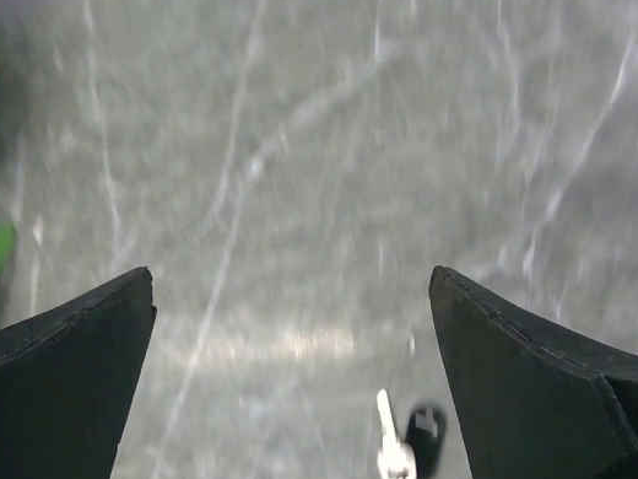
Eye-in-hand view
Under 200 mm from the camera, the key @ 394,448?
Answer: No.
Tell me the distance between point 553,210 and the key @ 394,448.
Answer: About 183 mm.
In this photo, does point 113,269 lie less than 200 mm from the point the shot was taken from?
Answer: No.
